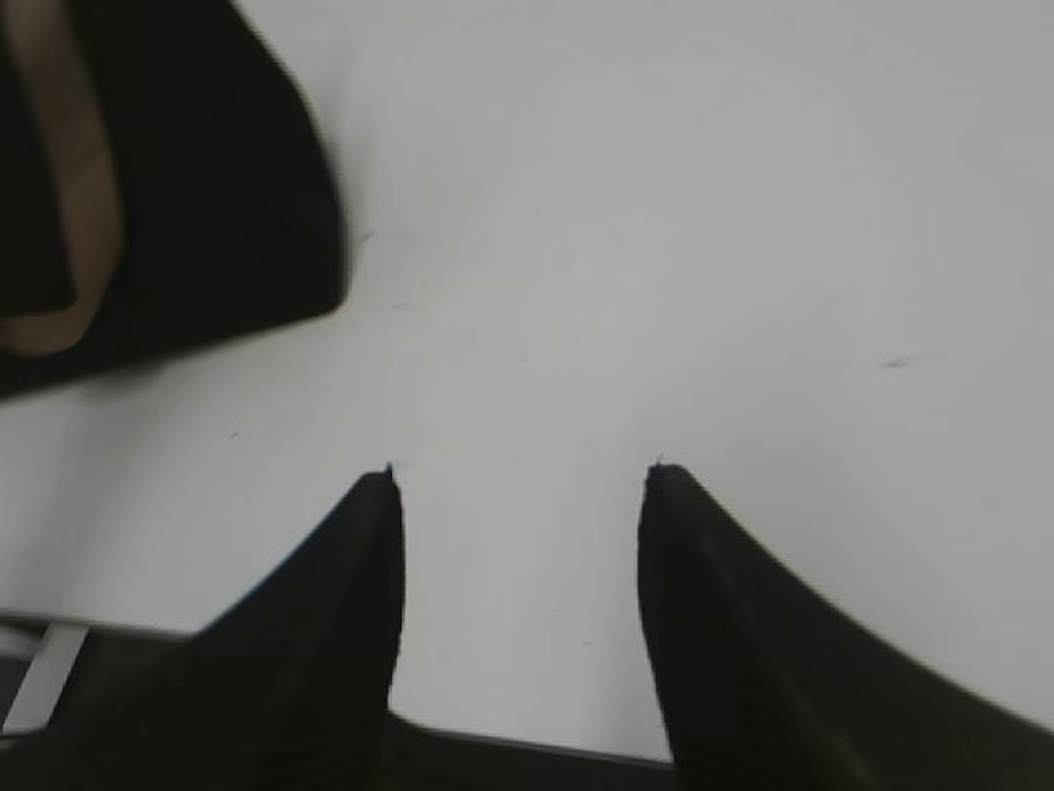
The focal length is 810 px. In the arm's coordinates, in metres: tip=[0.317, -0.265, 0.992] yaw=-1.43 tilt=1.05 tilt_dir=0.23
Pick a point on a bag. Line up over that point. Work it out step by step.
Bag: pixel (181, 182)
Where the gripper would land: (614, 773)
Gap right in the picture ≈ -0.174 m
Gap up in the picture ≈ 0.241 m
Picture right, in the arm's axes = (cos(yaw), sin(yaw)) = (cos(-1.43), sin(-1.43)) = (0.140, -0.990)
Picture up, in the arm's axes = (-sin(yaw), cos(yaw)) = (0.990, 0.140)
Move = gap right × picture right + gap up × picture up = -0.174 × (0.140, -0.990) + 0.241 × (0.990, 0.140) = (0.214, 0.206) m
Goal = tip + move = (0.317, -0.265) + (0.214, 0.206) = (0.531, -0.059) m
Distance to move = √(0.214² + 0.206²) = 0.297 m
Lined up before moving (within 0.02 m)? 0.297 ≥ 0.02, so no
